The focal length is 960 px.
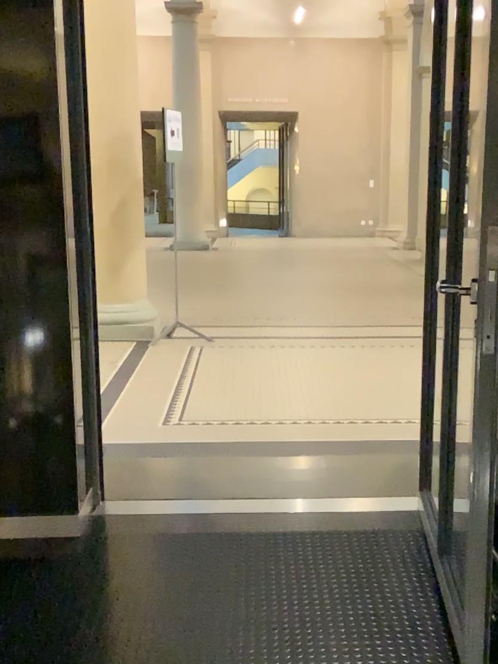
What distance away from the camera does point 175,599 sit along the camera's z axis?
315cm

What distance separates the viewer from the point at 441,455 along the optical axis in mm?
3155

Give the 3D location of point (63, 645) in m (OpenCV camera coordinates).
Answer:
(-0.56, 0.94, 2.88)

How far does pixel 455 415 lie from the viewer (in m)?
3.08

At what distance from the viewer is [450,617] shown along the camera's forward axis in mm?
2748

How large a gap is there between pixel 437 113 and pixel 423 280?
0.52 metres

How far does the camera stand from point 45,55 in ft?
10.9

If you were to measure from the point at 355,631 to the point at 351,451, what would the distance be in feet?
5.61

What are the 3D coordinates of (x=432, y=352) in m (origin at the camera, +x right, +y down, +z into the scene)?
(0.60, 0.07, 3.09)

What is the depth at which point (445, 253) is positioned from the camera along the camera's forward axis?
3006mm

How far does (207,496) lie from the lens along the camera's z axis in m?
4.07

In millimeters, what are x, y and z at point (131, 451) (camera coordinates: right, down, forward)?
(-570, 578, 4652)

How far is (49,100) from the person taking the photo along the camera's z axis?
132 inches

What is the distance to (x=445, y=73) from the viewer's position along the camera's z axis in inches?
115
